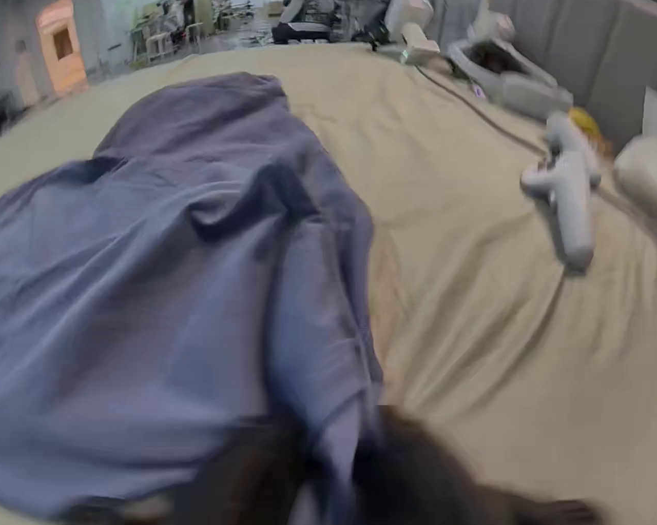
The surface at column 468, row 294 — depth?
Answer:
The camera is 5.7 in from the surface at column 468, row 294.
How far is the surface at column 585, row 278 from me, looking through this camera?
Answer:
About 6.2 in.
Does the surface at column 223, row 125 sit beyond the 4 in mark from the camera?
Answer:
Yep
Checking: how far is the surface at column 343, row 37 from my camera right now?
Answer:
Estimated at 125.8 in.
